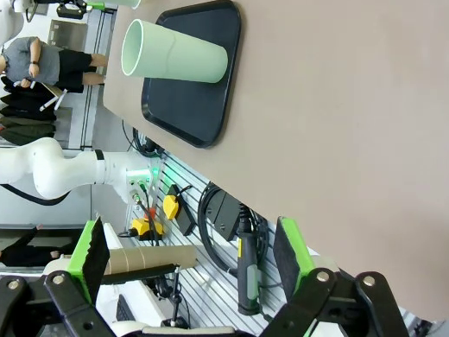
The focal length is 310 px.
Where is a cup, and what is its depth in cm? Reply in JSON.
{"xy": [157, 51], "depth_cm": 43.1}
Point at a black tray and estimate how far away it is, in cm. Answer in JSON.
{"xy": [187, 108], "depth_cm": 61.1}
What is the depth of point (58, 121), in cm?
416.6
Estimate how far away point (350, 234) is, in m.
0.30
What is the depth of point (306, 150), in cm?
36.7
